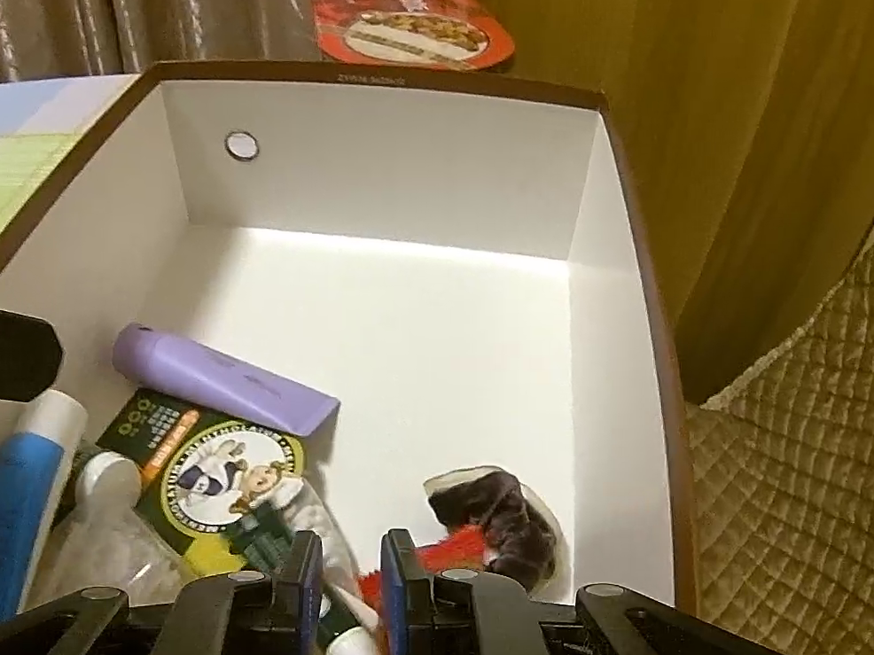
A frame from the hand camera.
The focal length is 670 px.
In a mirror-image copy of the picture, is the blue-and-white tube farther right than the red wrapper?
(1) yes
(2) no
1
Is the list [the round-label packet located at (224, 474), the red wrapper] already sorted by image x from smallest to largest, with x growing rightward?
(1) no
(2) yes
2
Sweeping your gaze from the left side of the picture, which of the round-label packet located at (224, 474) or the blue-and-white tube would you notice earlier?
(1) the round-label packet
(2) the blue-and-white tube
2
